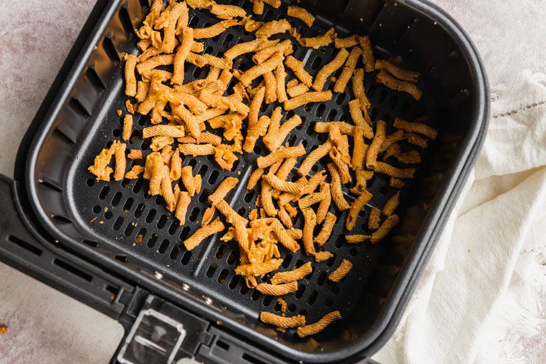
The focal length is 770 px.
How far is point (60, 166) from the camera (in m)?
0.50
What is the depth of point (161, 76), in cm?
52.1
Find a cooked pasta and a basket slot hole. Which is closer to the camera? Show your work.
Cooked pasta: at (318, 324), depth: about 49.7 cm
Basket slot hole: at (73, 269), depth: about 44.3 cm
Compare the depths: 44.3 < 49.7
Closer: basket slot hole
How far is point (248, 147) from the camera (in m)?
0.52
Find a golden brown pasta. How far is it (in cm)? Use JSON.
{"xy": [182, 56], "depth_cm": 52.0}
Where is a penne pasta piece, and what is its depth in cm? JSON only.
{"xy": [307, 99], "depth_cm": 52.7}
